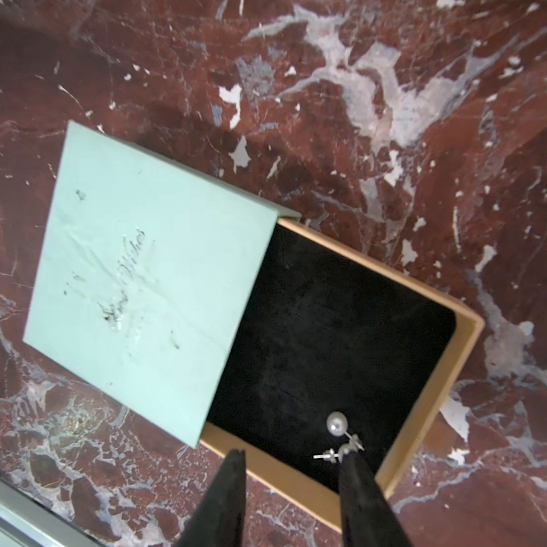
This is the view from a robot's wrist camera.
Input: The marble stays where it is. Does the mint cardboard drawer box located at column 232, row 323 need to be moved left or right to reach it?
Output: right
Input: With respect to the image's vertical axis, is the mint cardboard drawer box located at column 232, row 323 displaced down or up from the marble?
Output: down
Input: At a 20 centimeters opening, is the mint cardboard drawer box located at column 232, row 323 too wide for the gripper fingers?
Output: no
